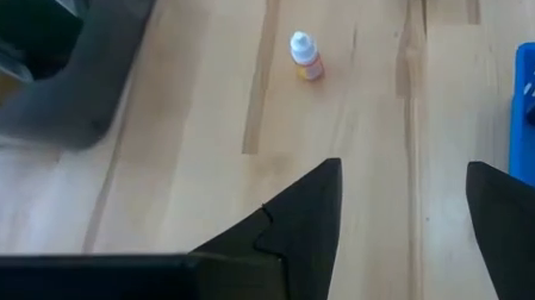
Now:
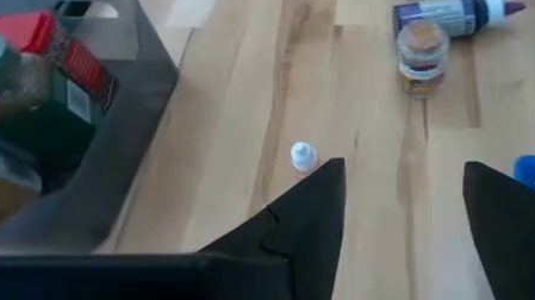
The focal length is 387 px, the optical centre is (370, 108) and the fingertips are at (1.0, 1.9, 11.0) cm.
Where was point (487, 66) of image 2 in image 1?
out of view
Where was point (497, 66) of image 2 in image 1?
out of view
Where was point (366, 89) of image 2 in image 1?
out of view
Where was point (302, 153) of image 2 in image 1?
[301, 43]
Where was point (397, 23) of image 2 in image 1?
out of view
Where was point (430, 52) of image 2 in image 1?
out of view
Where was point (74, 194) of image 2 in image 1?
[67, 87]
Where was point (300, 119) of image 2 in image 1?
[296, 14]
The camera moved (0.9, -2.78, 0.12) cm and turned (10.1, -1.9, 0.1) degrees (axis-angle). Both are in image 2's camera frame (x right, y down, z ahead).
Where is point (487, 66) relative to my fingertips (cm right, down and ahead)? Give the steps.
Match in image 1: out of view, so can't triangulate
Estimated depth: about 34.0 cm
Right of the camera = (x - centre x) * depth / focal length = (487 - 370) * 34.0 / 387 = 10.3 cm
Down from the camera = (y - centre y) * depth / focal length = (66 - 108) * 34.0 / 387 = -3.7 cm
Offset = (right, down, depth) - fingertips = (10.3, -3.7, 34.0) - (1.0, 1.9, 11.0) = (9.3, -5.6, 23.0) cm
Between the fingers? no
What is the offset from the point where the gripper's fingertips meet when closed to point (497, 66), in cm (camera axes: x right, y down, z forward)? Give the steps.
Match in image 1: out of view, so can't triangulate
Estimated depth: about 34.0 cm
Right of the camera = (x - centre x) * depth / focal length = (497 - 370) * 34.0 / 387 = 11.2 cm
Down from the camera = (y - centre y) * depth / focal length = (66 - 108) * 34.0 / 387 = -3.7 cm
Offset = (right, down, depth) - fingertips = (11.2, -3.7, 34.0) - (1.0, 1.9, 11.0) = (10.2, -5.6, 23.0) cm
Between the fingers? no
